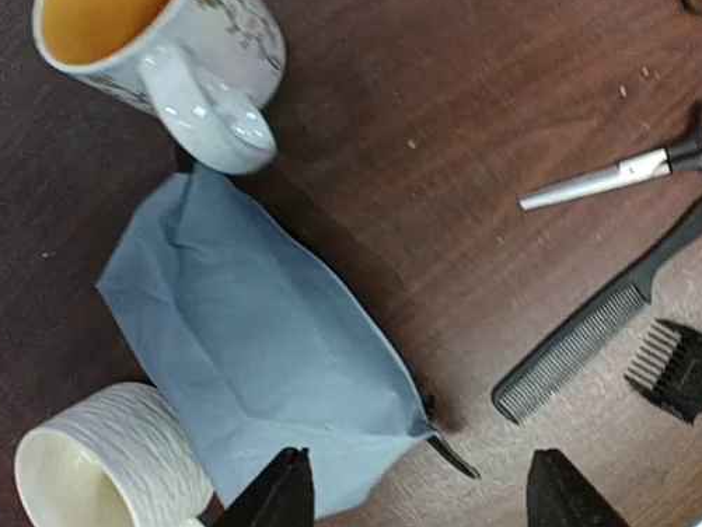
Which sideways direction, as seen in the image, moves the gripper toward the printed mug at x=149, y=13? left
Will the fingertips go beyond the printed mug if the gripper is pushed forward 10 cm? Nope.
